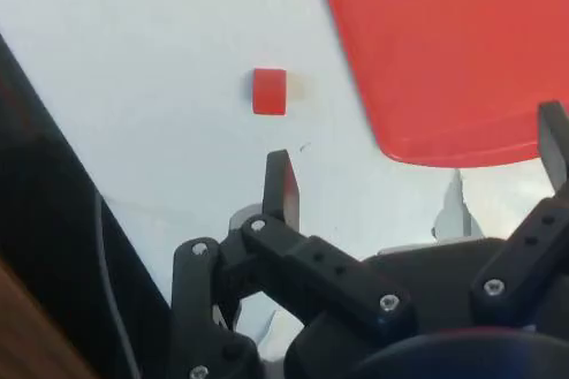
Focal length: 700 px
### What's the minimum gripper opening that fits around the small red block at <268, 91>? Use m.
roughly 0.029 metres

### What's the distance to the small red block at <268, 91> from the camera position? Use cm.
Somewhere near 60.3 centimetres.

